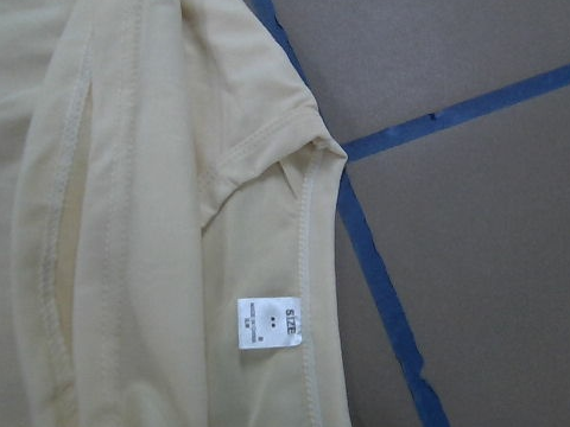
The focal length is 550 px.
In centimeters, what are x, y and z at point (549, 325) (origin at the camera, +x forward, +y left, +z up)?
(21.3, -10.5, -4.5)

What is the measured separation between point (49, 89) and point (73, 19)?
43 millimetres

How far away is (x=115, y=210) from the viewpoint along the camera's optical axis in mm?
237

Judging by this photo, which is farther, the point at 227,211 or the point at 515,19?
the point at 515,19

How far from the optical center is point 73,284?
0.231 metres

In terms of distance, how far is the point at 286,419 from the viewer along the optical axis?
20.9 cm

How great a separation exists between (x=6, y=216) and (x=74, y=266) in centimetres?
5.1

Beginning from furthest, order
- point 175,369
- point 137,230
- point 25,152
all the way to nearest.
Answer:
1. point 25,152
2. point 137,230
3. point 175,369

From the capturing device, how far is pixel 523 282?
0.220 meters

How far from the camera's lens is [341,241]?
0.237 m

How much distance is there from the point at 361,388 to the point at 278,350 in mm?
36

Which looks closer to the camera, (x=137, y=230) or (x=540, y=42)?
(x=137, y=230)

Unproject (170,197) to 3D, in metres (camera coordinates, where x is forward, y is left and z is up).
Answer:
(0.238, 0.049, 0.007)

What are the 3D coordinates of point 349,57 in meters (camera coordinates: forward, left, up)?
(0.268, -0.032, 0.076)

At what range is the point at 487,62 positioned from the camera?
0.847 feet

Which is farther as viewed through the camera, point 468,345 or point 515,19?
point 515,19

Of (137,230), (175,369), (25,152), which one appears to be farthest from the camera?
(25,152)

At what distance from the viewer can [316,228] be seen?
0.772 feet

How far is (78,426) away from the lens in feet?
0.691

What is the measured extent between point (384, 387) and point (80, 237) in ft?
0.462

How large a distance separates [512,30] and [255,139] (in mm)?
135

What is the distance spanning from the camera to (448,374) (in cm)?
21.1

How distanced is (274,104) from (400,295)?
0.100m
